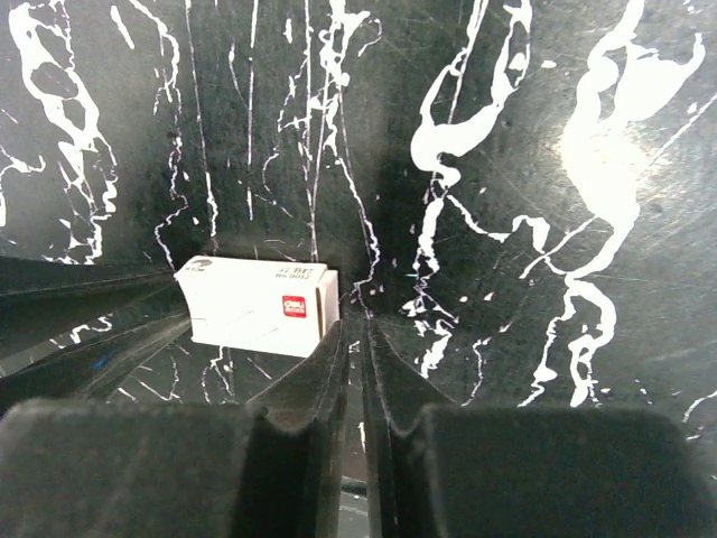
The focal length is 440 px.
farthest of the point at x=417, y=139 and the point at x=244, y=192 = point at x=244, y=192
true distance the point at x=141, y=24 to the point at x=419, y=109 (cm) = 8.4
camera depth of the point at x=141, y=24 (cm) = 12.5
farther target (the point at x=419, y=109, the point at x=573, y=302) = point at x=573, y=302
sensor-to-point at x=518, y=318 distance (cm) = 14.9
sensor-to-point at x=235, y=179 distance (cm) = 14.6
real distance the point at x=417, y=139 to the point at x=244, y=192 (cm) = 6.1
